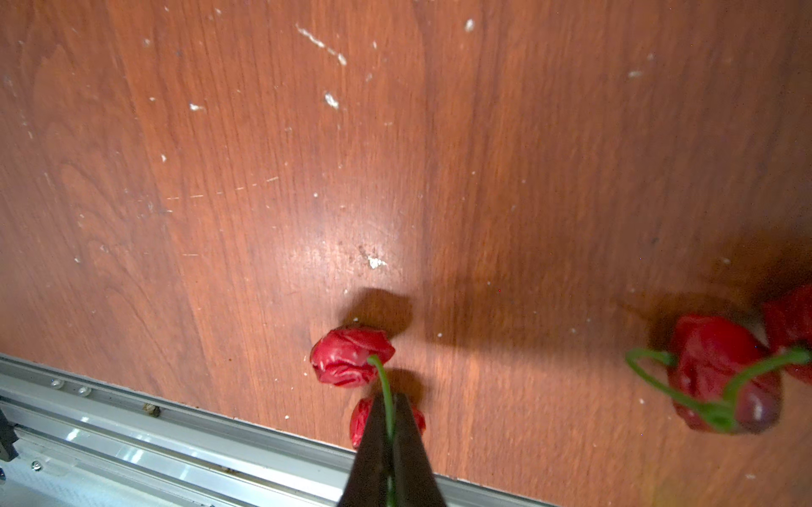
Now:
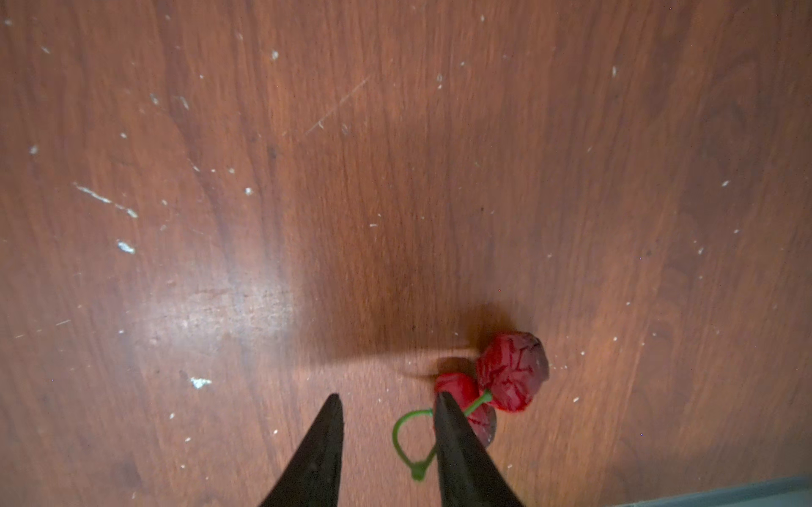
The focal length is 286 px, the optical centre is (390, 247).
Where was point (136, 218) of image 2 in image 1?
[345, 65]
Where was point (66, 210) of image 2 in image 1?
[286, 56]
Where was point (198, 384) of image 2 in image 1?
[374, 264]
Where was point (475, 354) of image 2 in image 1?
[749, 297]
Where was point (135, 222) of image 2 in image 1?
[343, 70]
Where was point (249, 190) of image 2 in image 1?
[470, 24]
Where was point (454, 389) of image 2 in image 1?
[713, 338]
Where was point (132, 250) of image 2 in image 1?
[336, 104]
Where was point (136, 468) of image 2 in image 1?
[310, 334]
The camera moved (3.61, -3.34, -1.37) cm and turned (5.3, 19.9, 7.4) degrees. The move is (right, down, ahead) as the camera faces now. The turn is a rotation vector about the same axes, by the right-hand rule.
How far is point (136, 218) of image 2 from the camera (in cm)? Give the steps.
In image 1: (345, 65)
Lens distortion: small, but non-square pixels can throw off triangulation
Depth ≈ 10.0 cm
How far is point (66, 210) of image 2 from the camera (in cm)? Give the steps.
In image 1: (286, 56)
Lens distortion: small, but non-square pixels can throw off triangulation
Depth ≈ 9.7 cm
